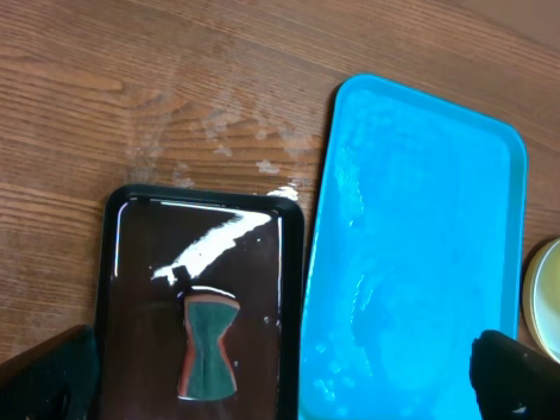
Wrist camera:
> Now determine: the point at 548,242 or the point at 422,370, which is farther from the camera?
point at 548,242
> What is the Euclidean distance between the point at 370,265 and the point at 70,213? (in meters) A rough figure will do.
0.32
> What's the depth of the point at 397,169 in this frame? (in meters) A rough figure will do.
0.48
> What's the camera's distance to the point at 70,213? (in meters) A rough figure will do.
0.36
> Which of the point at 370,265 and the point at 100,81 is at the greater distance from the camera?
point at 370,265
> does the point at 69,343 exceed 0.2 metres in distance from the camera
True or false?
false
